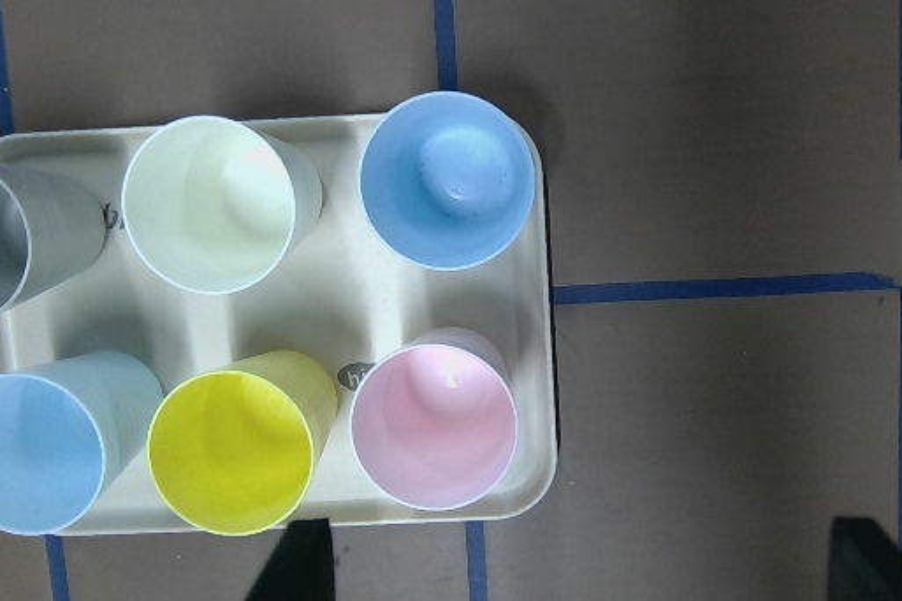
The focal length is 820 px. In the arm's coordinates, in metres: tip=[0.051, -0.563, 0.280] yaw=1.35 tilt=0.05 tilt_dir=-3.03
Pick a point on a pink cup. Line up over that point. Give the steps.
Pink cup: pixel (433, 422)
Spot straight below the gripper: (561, 314)
Offset right in the picture ≈ -0.070 m
Offset up in the picture ≈ -0.057 m
Picture right, in the arm's axes = (cos(yaw), sin(yaw)) = (cos(1.35), sin(1.35)) = (0.219, 0.976)
Picture up, in the arm's axes = (-sin(yaw), cos(yaw)) = (-0.976, 0.219)
Move = offset right · picture right + offset up · picture up = -0.070 · (0.219, 0.976) + (-0.057) · (-0.976, 0.219) = (0.040, -0.081) m
Target = tip + move = (0.051, -0.563) + (0.040, -0.081) = (0.091, -0.644) m
Length of the move = √(0.040² + (-0.081)²) = 0.090 m
Lined up before the move (within 0.02 m)? 0.090 ≥ 0.02, so no
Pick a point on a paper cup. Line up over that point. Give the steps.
Paper cup: pixel (241, 433)
Spot straight below the gripper: (561, 314)
Offset right in the picture ≈ -0.169 m
Offset up in the picture ≈ -0.055 m
Picture right, in the arm's axes = (cos(yaw), sin(yaw)) = (cos(1.35), sin(1.35)) = (0.219, 0.976)
Picture up, in the arm's axes = (-sin(yaw), cos(yaw)) = (-0.976, 0.219)
Move = offset right · picture right + offset up · picture up = -0.169 · (0.219, 0.976) + (-0.055) · (-0.976, 0.219) = (0.017, -0.177) m
Target = tip + move = (0.051, -0.563) + (0.017, -0.177) = (0.068, -0.740) m
Length of the move = √(0.017² + (-0.177)²) = 0.178 m
Lined up before the move (within 0.02 m)? 0.178 ≥ 0.02, so no
